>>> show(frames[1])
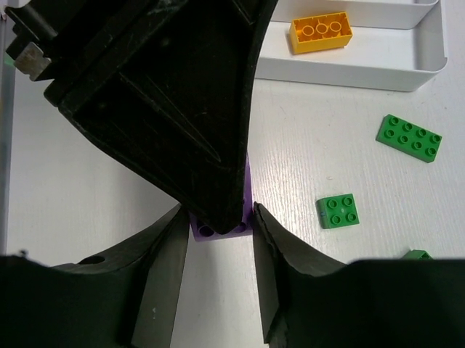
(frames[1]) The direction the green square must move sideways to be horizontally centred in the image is left.
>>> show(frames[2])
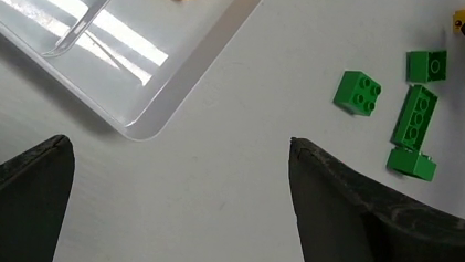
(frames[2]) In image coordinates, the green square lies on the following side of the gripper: right.
